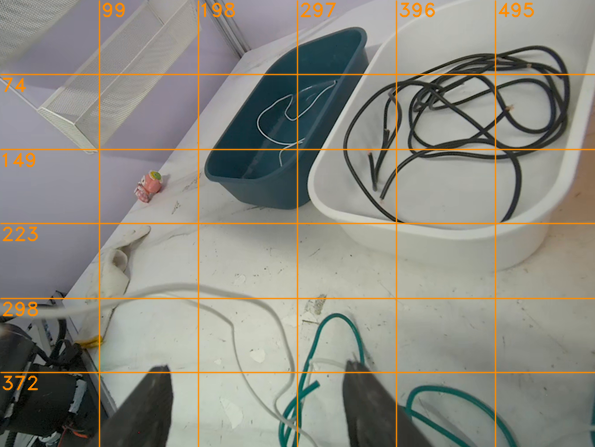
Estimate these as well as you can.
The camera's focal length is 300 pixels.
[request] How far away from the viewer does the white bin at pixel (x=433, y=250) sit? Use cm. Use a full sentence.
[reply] Seen from the camera, the white bin at pixel (x=433, y=250) lies at a depth of 21 centimetres.
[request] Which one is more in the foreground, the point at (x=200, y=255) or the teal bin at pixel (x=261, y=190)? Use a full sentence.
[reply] When the point at (x=200, y=255) and the teal bin at pixel (x=261, y=190) are compared by distance to the camera, the closer is the teal bin at pixel (x=261, y=190).
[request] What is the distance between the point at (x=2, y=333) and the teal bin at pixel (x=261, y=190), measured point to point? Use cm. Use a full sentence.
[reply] In the real scene, the point at (x=2, y=333) and the teal bin at pixel (x=261, y=190) are separated by 31 centimetres, point to point.
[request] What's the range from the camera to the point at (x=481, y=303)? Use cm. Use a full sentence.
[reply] The distance from the camera to the point at (x=481, y=303) is 22 centimetres.
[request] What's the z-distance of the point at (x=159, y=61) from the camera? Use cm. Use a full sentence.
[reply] Seen from the camera, the point at (x=159, y=61) lies at a depth of 52 centimetres.
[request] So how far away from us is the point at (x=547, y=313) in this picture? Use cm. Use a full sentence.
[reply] The estimated depth of the point at (x=547, y=313) from the camera is 20 centimetres.
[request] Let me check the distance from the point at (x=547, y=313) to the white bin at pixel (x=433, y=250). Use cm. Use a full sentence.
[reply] The point at (x=547, y=313) and the white bin at pixel (x=433, y=250) sit about 7 centimetres from each other.
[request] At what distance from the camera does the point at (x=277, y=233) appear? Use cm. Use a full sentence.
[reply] In this image, the depth of the point at (x=277, y=233) is roughly 34 centimetres.
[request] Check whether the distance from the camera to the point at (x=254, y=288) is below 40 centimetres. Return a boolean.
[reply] True
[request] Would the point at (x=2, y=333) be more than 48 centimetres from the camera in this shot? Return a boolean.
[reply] False
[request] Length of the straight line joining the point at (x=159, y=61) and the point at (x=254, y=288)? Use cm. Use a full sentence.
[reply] The segment joining the point at (x=159, y=61) and the point at (x=254, y=288) has a length of 46 centimetres.
